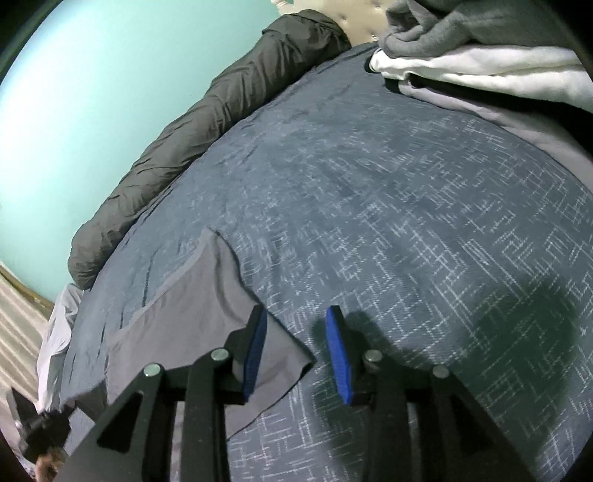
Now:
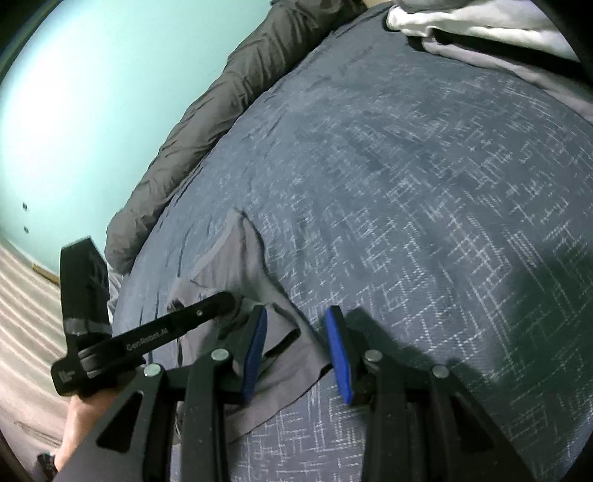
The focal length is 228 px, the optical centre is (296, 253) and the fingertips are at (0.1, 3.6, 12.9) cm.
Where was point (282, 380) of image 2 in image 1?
[261, 384]
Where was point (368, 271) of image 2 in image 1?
[341, 280]
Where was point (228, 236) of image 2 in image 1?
[202, 254]
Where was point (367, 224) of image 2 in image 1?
[340, 241]
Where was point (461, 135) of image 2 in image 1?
[424, 167]
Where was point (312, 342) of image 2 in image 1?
[291, 346]
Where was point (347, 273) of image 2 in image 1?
[322, 283]
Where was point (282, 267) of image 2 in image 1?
[258, 281]
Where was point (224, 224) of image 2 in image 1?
[196, 242]
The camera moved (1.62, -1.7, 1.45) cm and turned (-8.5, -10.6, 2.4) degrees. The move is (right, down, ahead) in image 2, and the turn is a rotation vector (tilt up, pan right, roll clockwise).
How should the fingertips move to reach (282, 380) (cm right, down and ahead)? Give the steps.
Match in image 1: (261, 384)
Lens distortion: large, but it mostly cancels out here
Without the rotation = (261, 384) rotated by (8.5, 10.6, -2.4) degrees = (309, 342)
Disparity in y = 342 − 380 = -38 px
Pixels from centre = 342 − 253 = 89 px
Depth = (focal length × move down − pixels from centre × move ahead) / disparity = (228 × (-1.7) − 89 × 1.45) / (-38) = (-387.6 − 129.05) / (-38) = -516.65 / (-38) = 13.6 cm
Right of the camera ≈ -0.9 cm
Down from the camera ≈ 8.5 cm
From the fingertips = (right, down, depth) − fingertips = (-0.9, 8.5, 13.6) − (0.1, 3.6, 12.9) = (-1.0, 4.9, 0.7) cm
Is that point where the fingertips would close? no
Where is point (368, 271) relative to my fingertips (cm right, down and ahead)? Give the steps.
Match in image 1: (341, 280)
Lens distortion: small
Without the rotation = (341, 280) rotated by (8.5, 10.6, -2.4) degrees = (387, 244)
Disparity in y = 244 − 271 = -27 px
Pixels from centre = 244 − 253 = -9 px
Depth = (focal length × move down − pixels from centre × move ahead) / disparity = (228 × (-1.7) − (-9) × 1.45) / (-27) = (-387.6 − (-13.05)) / (-27) = -374.55 / (-27) = 13.9 cm
Right of the camera = (x − centre x) × depth / focal length = (368 − 296) × 13.9 / 228 = 4.4 cm
Down from the camera = (y − centre y) × depth / focal length = (271 − 253) × 13.9 / 228 = 1.1 cm
From the fingertips = (right, down, depth) − fingertips = (4.4, 1.1, 13.9) − (0.1, 3.6, 12.9) = (4.3, -2.5, 1.0) cm
Is that point where the fingertips would close? no
